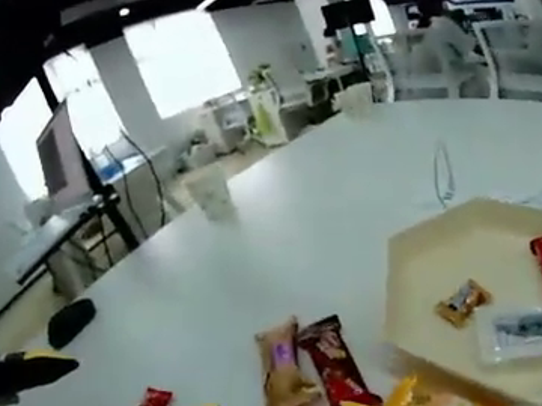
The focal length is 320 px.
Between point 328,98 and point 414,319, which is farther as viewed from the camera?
point 328,98

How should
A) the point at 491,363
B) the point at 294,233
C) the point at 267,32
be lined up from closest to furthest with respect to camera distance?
the point at 491,363 < the point at 294,233 < the point at 267,32

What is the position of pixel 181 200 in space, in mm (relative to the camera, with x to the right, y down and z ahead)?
(-1044, -46, 3631)

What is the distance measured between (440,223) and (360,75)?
3918mm

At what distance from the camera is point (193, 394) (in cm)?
22.7

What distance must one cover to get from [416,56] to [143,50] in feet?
14.283

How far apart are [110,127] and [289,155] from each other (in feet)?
14.431

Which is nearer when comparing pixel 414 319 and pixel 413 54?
pixel 414 319

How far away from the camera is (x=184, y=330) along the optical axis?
1.017 feet

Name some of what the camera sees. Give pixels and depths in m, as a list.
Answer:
- cream hexagonal tray (419, 299): 0.228 m
- white table (291, 247): 0.380 m
- small brown-gold candy (461, 301): 0.200 m

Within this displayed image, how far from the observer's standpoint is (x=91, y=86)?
3992mm

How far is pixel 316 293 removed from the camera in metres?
0.291

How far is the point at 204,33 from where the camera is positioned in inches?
196.51

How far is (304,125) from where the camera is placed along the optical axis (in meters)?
3.949

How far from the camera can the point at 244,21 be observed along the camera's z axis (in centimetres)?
538.5

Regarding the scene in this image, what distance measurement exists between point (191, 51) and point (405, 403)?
567.0 cm

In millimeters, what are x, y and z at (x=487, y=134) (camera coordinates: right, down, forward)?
(400, -148, 493)

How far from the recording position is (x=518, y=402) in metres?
0.113
